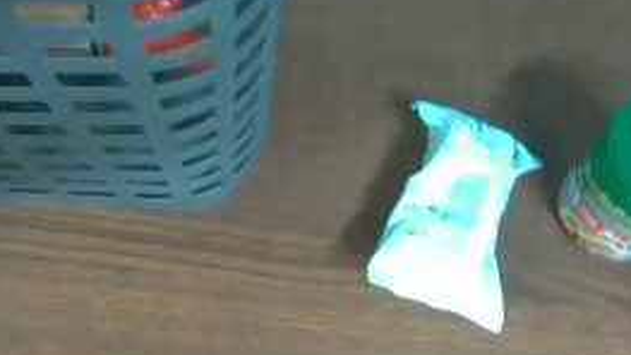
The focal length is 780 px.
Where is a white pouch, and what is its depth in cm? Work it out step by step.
Pixel: (433, 260)
Endpoints: (432, 305), (484, 122)
Apparent size = √((484 − 432)² + (305 − 122)²) = 190 px
Real size ≈ 10.6 cm
Depth = focal length × real size / apparent size = 780 × 10.6 / 190 = 43.5 cm
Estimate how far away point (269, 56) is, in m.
0.338
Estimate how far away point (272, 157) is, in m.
0.479
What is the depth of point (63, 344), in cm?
44.7
